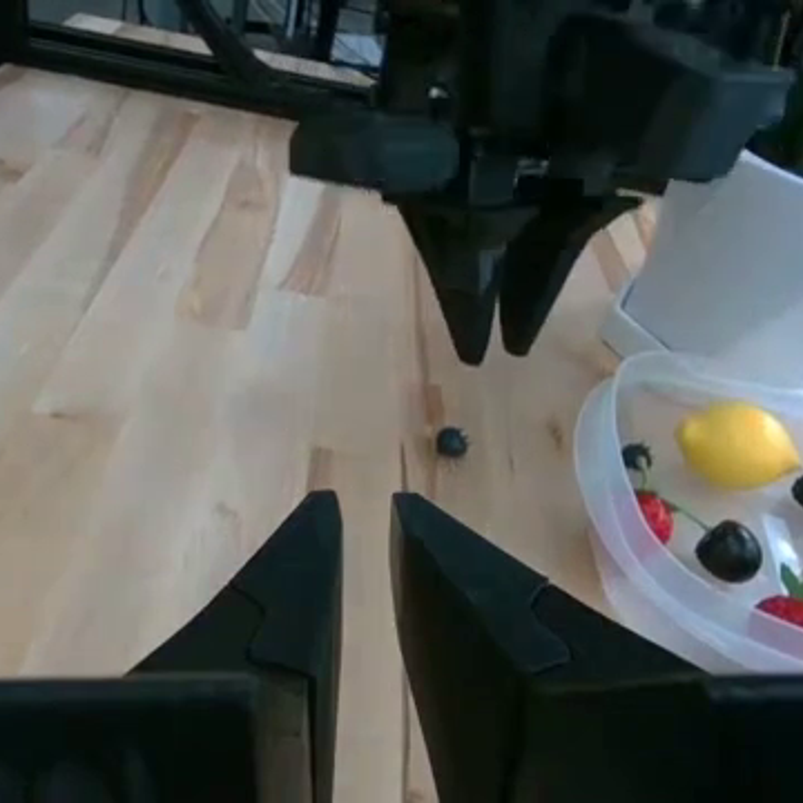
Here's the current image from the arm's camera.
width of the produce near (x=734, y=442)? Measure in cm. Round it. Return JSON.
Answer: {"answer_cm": 5}
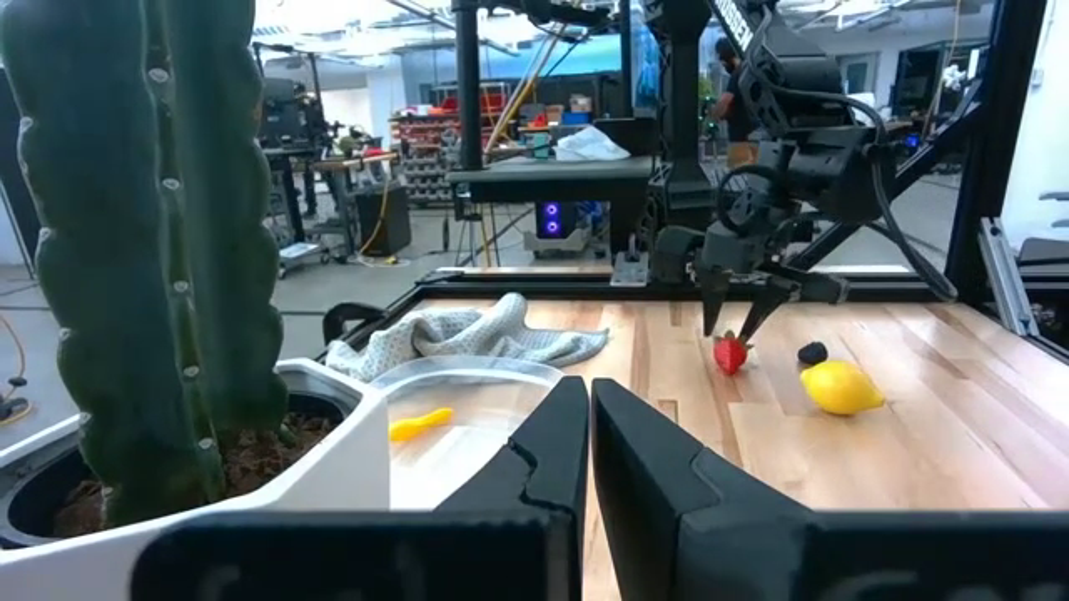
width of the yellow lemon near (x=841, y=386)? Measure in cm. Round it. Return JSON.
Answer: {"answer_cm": 5}
